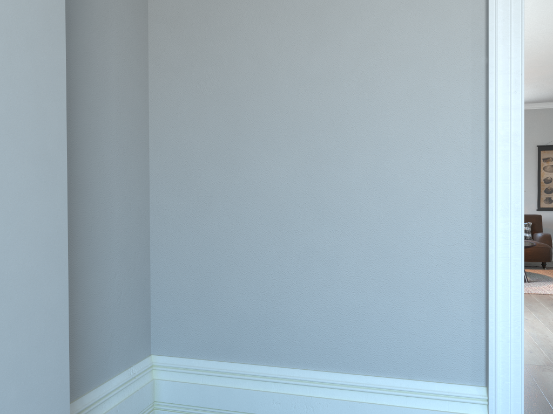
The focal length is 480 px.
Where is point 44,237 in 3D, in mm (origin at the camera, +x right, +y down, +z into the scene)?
(-632, 93, 1305)

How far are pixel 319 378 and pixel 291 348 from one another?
17 centimetres

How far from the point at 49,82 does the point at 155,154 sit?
1.02 meters

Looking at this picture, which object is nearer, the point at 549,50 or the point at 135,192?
the point at 135,192

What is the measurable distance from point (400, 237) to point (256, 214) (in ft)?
2.13

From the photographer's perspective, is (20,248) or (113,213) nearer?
(20,248)

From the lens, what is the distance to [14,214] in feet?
3.97

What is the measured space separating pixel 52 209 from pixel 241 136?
3.44 ft

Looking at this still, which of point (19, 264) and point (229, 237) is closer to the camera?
point (19, 264)

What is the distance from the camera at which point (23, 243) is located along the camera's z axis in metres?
1.23

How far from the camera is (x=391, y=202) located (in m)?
2.03

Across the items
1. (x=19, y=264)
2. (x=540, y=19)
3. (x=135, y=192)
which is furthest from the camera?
(x=540, y=19)

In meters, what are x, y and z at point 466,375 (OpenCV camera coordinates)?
(0.78, 0.70, 1.96)

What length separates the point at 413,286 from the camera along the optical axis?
201 centimetres

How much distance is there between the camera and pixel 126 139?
2161mm

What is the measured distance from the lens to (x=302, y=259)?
214cm

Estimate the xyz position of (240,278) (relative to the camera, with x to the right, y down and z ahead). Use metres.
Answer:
(-0.17, 0.35, 2.22)

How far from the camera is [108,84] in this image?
6.68ft

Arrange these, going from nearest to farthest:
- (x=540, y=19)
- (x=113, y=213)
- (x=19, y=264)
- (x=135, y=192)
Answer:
(x=19, y=264)
(x=113, y=213)
(x=135, y=192)
(x=540, y=19)

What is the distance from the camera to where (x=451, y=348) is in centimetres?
197

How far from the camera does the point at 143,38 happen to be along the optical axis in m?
2.30

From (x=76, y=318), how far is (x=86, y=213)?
0.41 m

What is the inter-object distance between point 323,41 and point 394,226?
2.84 ft
